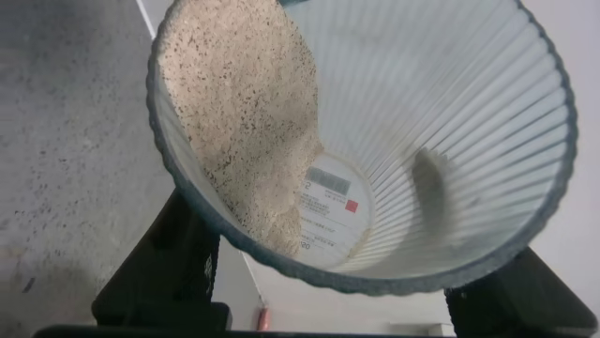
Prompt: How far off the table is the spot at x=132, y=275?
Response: It's 16.0 cm up.

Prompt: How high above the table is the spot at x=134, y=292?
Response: It's 16.2 cm up.

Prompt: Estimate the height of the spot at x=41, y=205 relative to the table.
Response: It's 0.0 cm up.

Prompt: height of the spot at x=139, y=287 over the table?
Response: Its height is 16.3 cm.

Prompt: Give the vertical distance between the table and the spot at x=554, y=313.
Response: It's 25.5 cm up.

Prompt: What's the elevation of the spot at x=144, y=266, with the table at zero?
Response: It's 16.1 cm up.

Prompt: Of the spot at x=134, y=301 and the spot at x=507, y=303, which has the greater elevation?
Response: It's the spot at x=507, y=303.

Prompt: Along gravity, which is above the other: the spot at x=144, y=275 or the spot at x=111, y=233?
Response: The spot at x=144, y=275 is higher.

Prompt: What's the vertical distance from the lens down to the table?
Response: The camera is at 20.1 cm.

